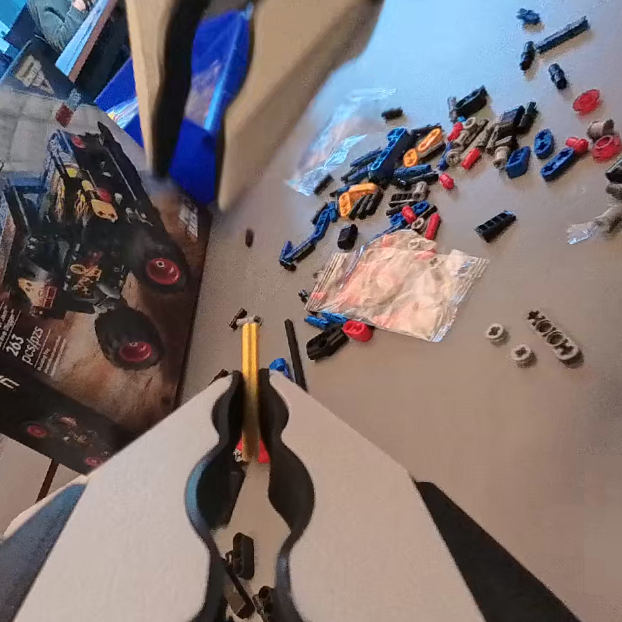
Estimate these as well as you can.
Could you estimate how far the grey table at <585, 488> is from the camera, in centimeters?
18.4

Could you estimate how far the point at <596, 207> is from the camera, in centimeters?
25.7

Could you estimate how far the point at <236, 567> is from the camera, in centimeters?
24.6

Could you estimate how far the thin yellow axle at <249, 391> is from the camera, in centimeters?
12.9

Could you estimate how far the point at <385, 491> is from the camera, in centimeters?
9.0

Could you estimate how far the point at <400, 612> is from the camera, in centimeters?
6.6

